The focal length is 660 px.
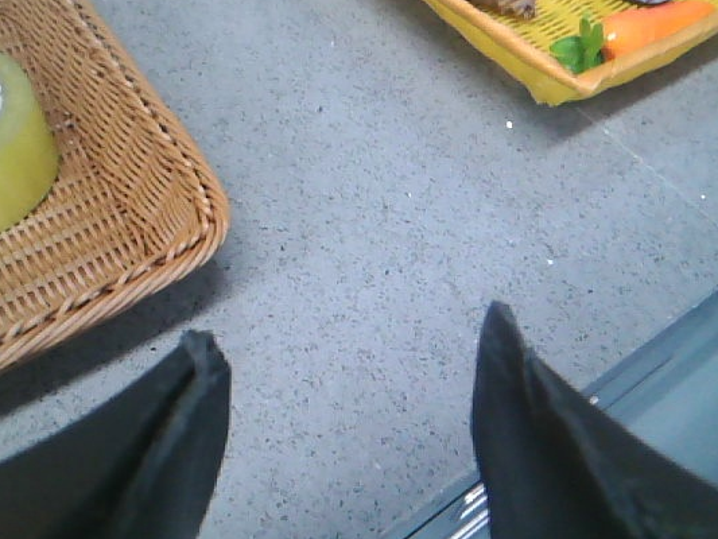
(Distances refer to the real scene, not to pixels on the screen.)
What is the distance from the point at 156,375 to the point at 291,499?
225 millimetres

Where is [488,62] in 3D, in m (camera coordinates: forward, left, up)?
(0.475, -0.094, 0.151)

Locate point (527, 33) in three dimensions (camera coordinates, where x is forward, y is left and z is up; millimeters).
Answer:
(484, -125, 176)

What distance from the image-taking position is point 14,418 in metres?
0.319

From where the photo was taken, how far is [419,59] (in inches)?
18.69

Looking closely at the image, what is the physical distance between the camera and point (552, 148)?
43.2 centimetres

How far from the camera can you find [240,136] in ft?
1.396

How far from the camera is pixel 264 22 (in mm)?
492

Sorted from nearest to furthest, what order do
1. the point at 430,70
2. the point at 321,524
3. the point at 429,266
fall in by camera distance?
the point at 321,524
the point at 429,266
the point at 430,70

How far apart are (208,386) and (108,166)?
0.309m

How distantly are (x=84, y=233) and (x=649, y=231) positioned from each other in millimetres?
327

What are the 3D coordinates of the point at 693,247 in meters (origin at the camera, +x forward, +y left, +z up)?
(0.393, -0.198, 0.013)

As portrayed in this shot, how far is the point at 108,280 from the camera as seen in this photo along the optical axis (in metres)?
0.286

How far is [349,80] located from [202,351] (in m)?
0.385

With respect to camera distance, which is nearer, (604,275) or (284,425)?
(284,425)

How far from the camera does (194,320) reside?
0.352 m

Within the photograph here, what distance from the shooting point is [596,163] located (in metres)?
0.427

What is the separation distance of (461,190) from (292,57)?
0.165 metres

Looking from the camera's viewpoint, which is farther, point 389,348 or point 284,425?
point 389,348

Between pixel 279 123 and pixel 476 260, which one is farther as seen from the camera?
pixel 279 123

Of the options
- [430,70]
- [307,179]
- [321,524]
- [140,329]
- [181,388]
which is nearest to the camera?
[181,388]

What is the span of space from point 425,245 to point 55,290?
0.200m

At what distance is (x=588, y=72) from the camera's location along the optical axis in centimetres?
37.2
